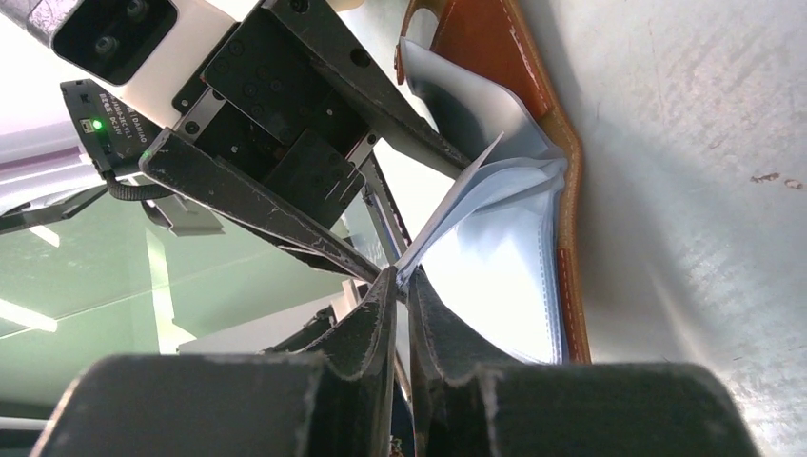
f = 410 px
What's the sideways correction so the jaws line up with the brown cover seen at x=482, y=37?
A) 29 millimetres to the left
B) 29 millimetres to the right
B
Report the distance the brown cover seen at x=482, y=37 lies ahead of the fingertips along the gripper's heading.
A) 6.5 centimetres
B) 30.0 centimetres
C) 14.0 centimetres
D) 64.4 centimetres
A
